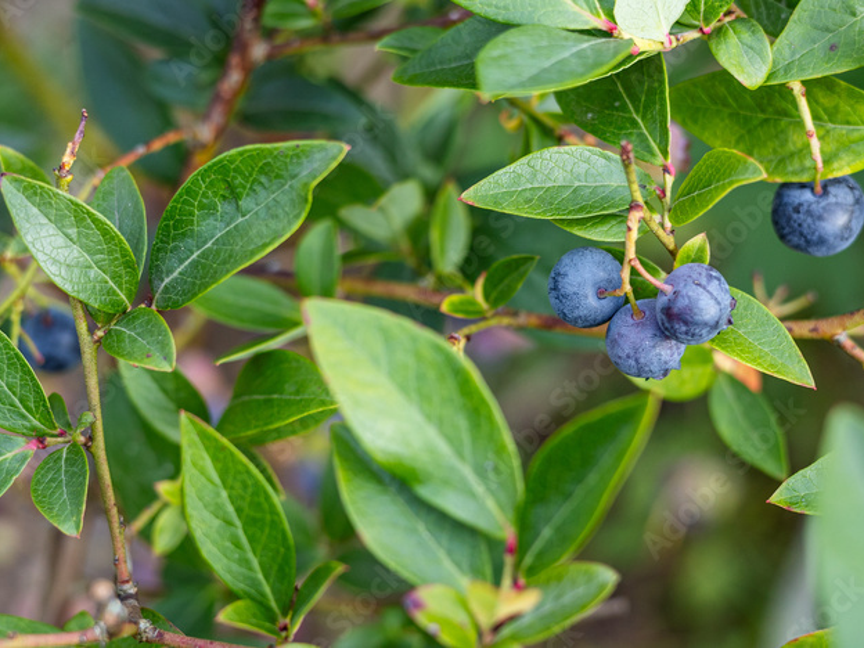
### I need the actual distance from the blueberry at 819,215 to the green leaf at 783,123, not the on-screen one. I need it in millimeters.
About 18 mm.

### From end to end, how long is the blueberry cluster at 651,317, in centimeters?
It's about 2.3 cm long.

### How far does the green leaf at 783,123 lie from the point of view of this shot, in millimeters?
Roughly 141 mm from the viewpoint.

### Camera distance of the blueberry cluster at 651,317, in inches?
Approximately 5.1 in.

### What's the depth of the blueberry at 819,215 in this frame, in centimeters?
Estimated at 15.0 cm.

